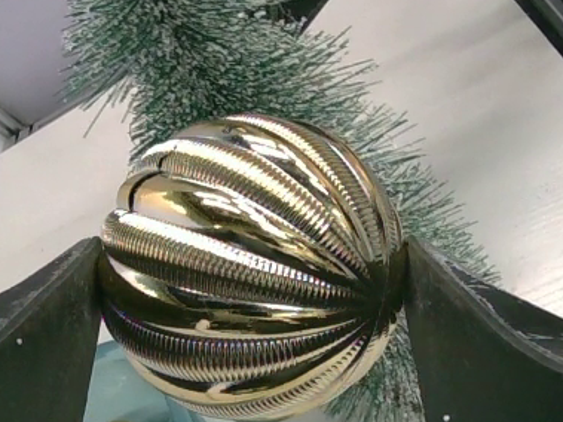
<question>would the ball located at <254, 260> be more than 0.1m across</question>
<answer>Nope</answer>
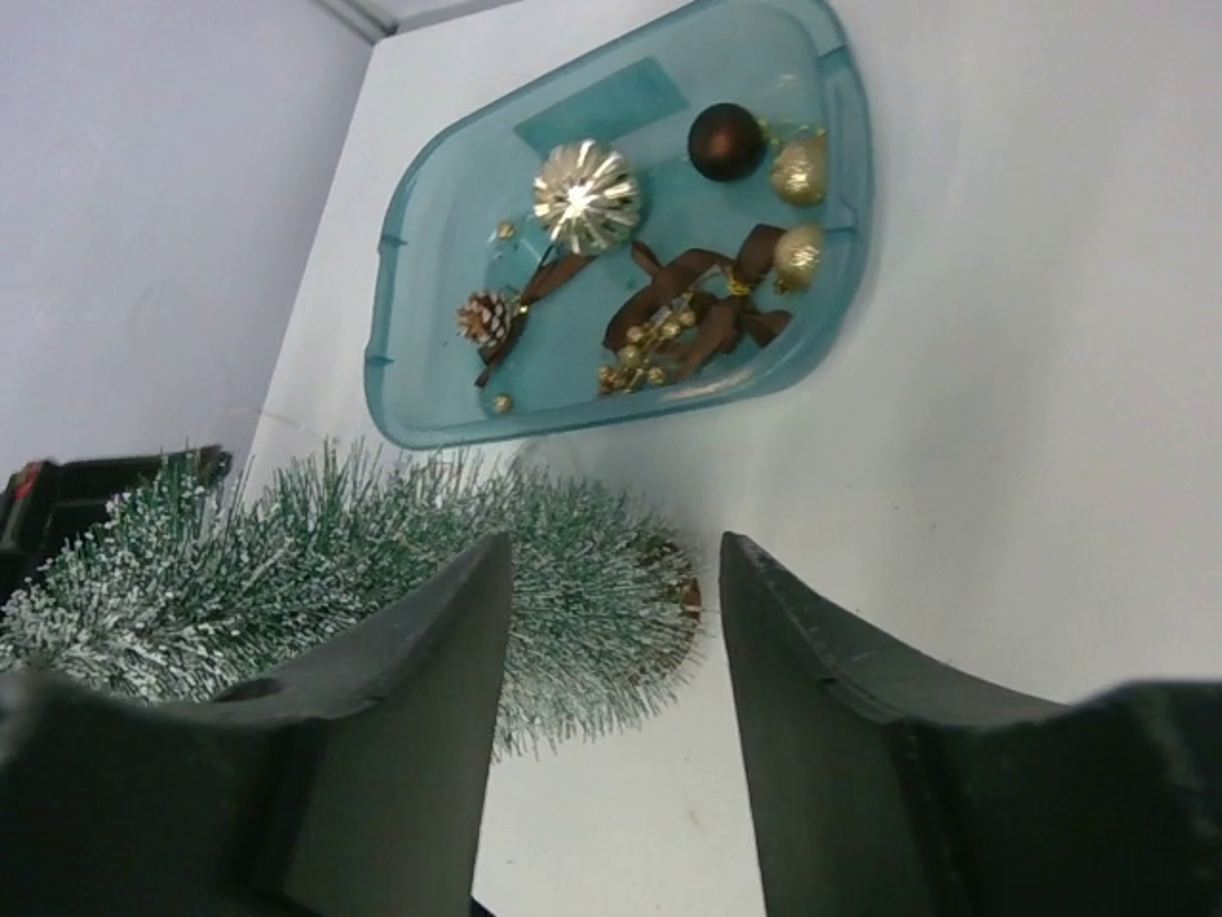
<question>would the dark ball be more than 0.02m across</question>
<answer>Yep</answer>
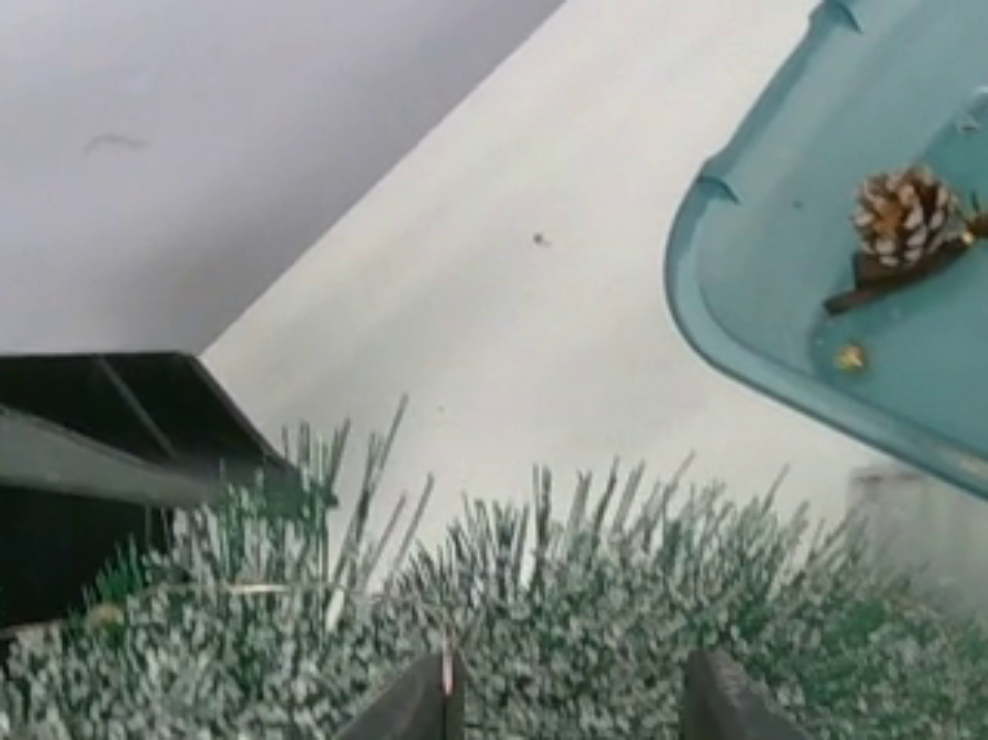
<question>would the pine cone be more than 0.067m across</question>
<answer>Nope</answer>
